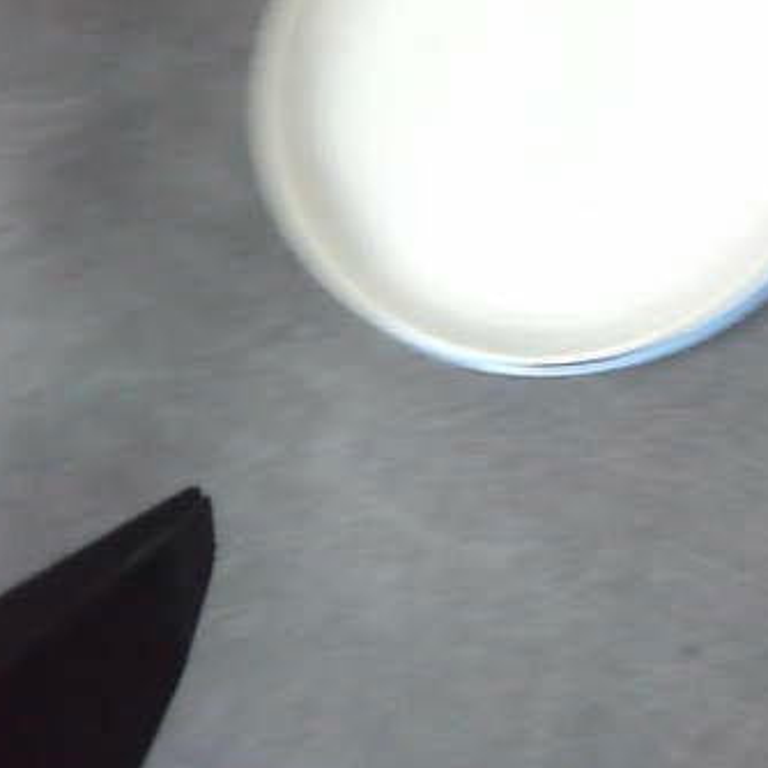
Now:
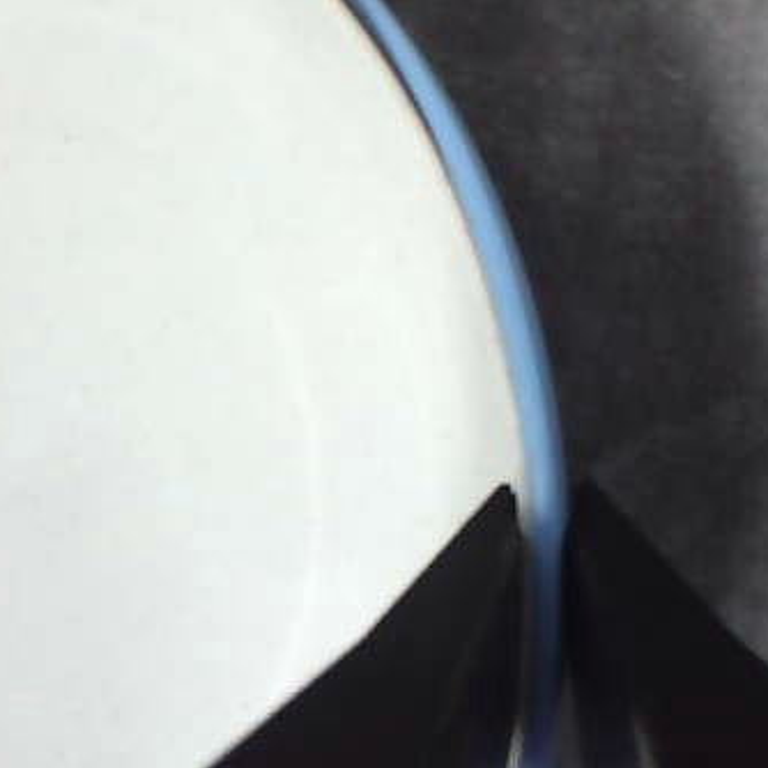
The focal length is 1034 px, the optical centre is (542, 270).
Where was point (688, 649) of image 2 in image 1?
on the gripper
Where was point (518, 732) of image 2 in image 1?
on the gripper
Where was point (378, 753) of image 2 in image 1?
on the gripper
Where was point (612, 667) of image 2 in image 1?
on the gripper
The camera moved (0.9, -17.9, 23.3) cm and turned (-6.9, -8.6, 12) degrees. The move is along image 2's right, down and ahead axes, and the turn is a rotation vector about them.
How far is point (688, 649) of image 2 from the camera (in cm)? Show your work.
In image 1: it moves with the camera, so can't triangulate
Estimated depth ≈ 8.4 cm
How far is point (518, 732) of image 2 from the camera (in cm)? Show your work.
In image 1: it moves with the camera, so can't triangulate
Estimated depth ≈ 10.6 cm
